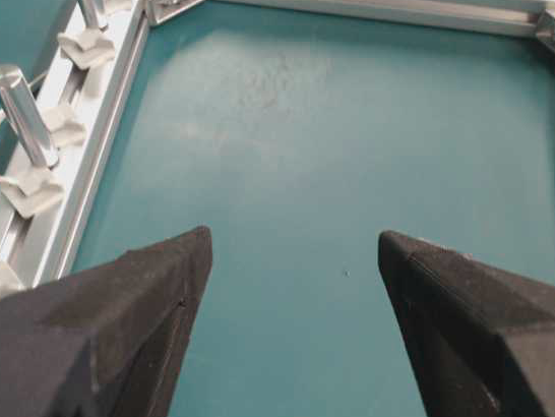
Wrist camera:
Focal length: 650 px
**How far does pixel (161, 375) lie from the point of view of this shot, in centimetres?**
13 centimetres.

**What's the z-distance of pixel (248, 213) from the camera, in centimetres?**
31 centimetres.

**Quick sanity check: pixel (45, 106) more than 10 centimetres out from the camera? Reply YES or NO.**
YES.

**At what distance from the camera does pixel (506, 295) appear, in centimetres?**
10 centimetres.

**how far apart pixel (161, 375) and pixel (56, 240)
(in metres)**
0.16 metres.

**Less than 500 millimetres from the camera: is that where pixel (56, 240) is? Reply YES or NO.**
YES.

